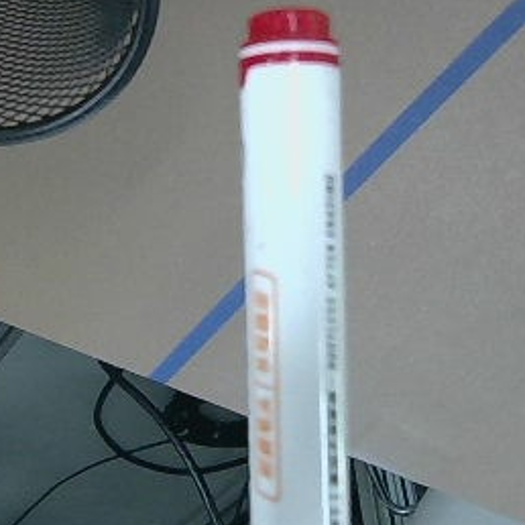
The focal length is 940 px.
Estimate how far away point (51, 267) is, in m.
0.414
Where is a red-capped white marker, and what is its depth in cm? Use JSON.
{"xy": [289, 53], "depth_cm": 12.7}
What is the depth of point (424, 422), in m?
0.507
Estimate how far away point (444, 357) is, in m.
0.470
